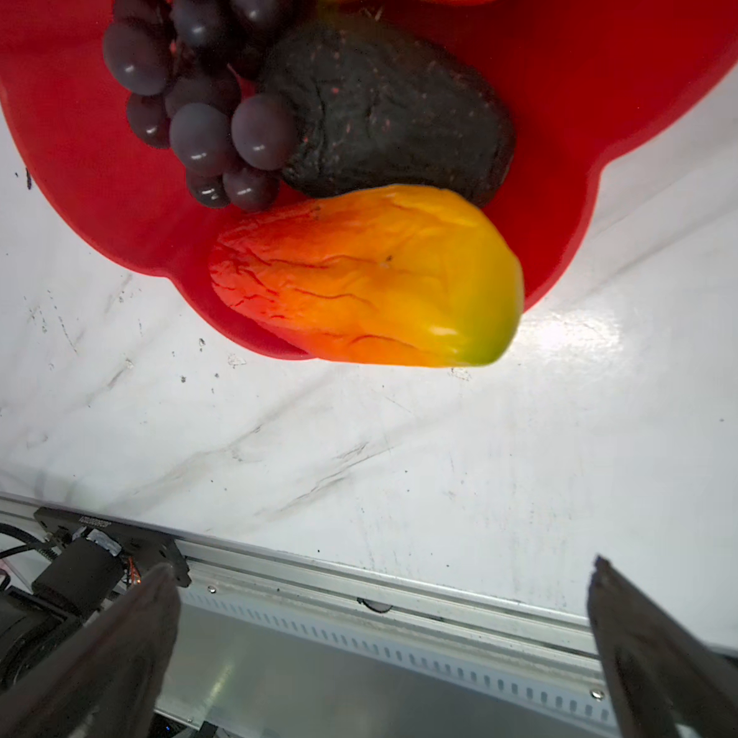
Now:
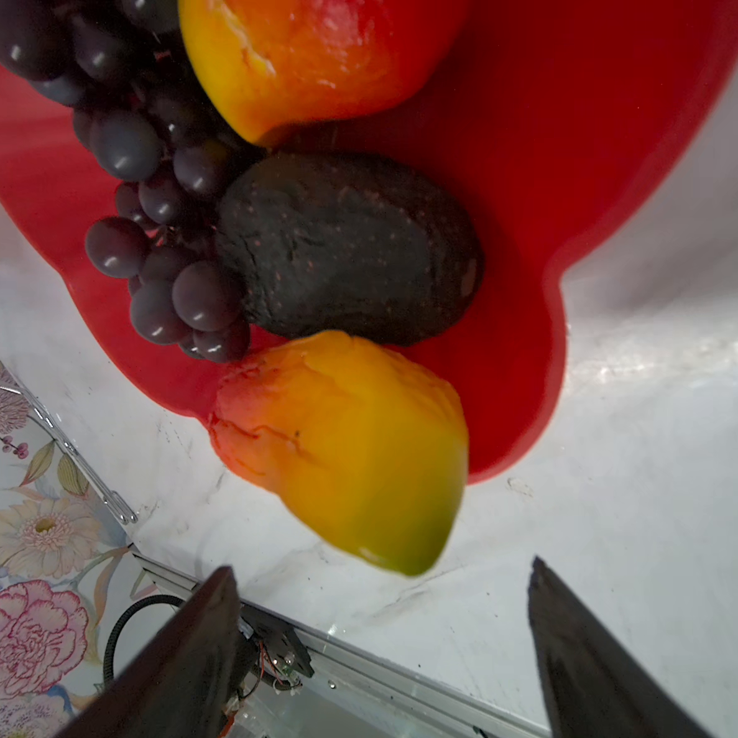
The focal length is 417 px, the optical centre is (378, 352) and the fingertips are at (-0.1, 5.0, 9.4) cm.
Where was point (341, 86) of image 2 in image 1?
out of view
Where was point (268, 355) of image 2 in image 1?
[322, 202]
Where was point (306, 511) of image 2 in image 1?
[399, 316]
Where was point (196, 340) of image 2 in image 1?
[226, 178]
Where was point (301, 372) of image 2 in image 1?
[390, 210]
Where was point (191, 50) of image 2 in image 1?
out of view
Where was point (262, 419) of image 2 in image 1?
[339, 250]
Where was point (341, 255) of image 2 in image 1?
[420, 121]
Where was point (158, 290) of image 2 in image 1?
[202, 113]
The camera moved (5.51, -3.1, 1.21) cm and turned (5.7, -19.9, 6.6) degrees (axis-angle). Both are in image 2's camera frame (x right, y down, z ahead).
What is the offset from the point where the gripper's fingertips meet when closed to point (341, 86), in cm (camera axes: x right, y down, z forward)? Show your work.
Same point in image 1: out of view, so can't triangulate
Estimated depth: about 9.0 cm
Right of the camera: about -0.8 cm
Down from the camera: about -5.3 cm
Offset = (right, down, depth) - fingertips = (-0.8, -5.3, 9.0) - (-0.1, 5.0, 9.4) = (-0.7, -10.3, -0.4) cm
If I closed now, would that point be between the fingertips? no
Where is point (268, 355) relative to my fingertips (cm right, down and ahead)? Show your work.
Same point in image 1: (322, 202)
Lens distortion: small
With the camera's turn undone = (322, 202) rotated by (-5.7, 19.9, -6.6) degrees = (453, 246)
Parallax in x = 453 - 268 = 185 px
Pixels from centre = 453 - 378 = 75 px
Depth = (focal length * move right - pixels from centre * move ahead) / parallax = (417 * 5.51 - 75 * 1.21) / 185 = (2297.67 - 90.75) / 185 = 2206.92 / 185 = 11.9 cm
Right of the camera = (x - centre x) * depth / focal length = (268 - 378) * 11.9 / 417 = -3.1 cm
Down from the camera = (y - centre y) * depth / focal length = (355 - 352) * 11.9 / 417 = 0.1 cm
Offset = (right, down, depth) - fingertips = (-3.1, 0.1, 11.9) - (-0.1, 5.0, 9.4) = (-3.0, -4.9, 2.5) cm
If I closed now, would that point be between the fingertips? no
